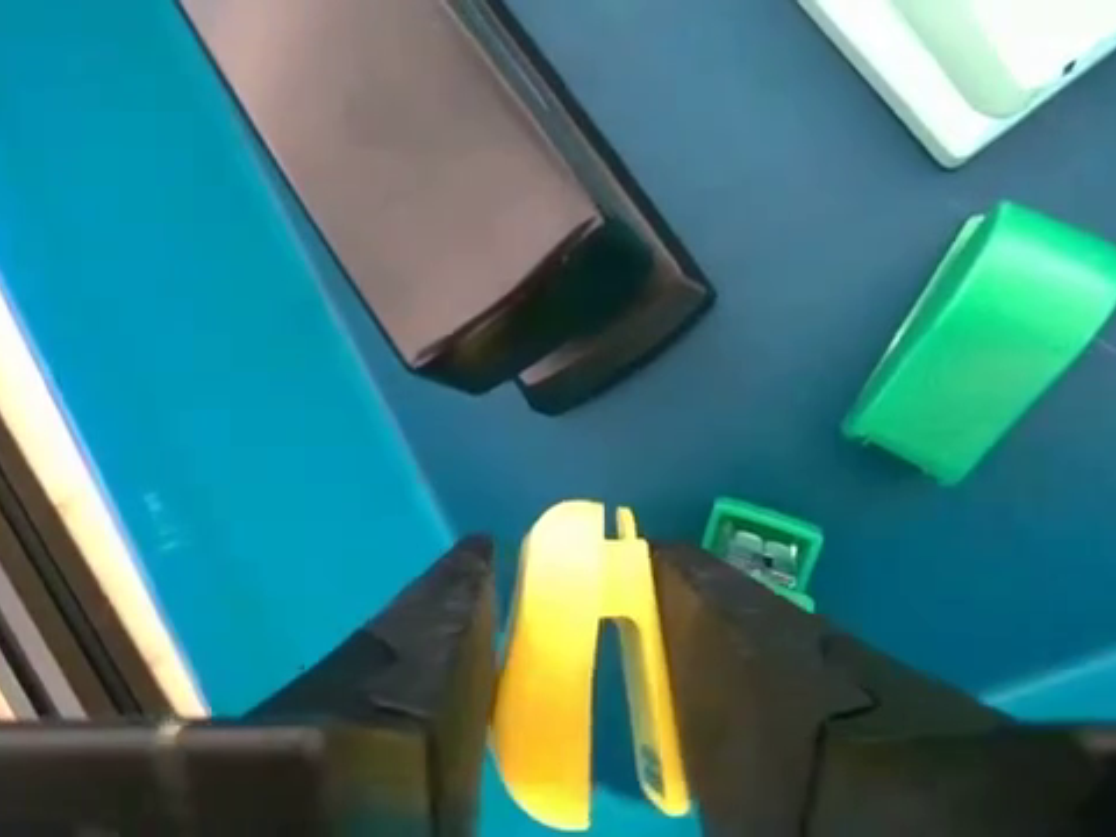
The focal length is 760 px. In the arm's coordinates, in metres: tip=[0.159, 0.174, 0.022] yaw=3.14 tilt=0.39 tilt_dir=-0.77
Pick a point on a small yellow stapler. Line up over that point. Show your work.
Small yellow stapler: pixel (566, 652)
Spot straight below the gripper: (565, 559)
Error right in the picture ≈ 0.004 m
Error up in the picture ≈ -0.007 m
Picture right, in the arm's axes = (cos(yaw), sin(yaw)) = (cos(3.14), sin(3.14)) = (-1.000, 0.002)
Picture up, in the arm's axes = (-sin(yaw), cos(yaw)) = (-0.002, -1.000)
Move = error right × picture right + error up × picture up = 0.004 × (-1.000, 0.002) + (-0.007) × (-0.002, -1.000) = (-0.004, 0.007) m
New position = tip + move = (0.159, 0.174) + (-0.004, 0.007) = (0.155, 0.181) m
Distance to move = √((-0.004)² + 0.007²) = 0.008 m
Lined up before moving (within 0.02 m)? 0.008 < 0.02, so yes
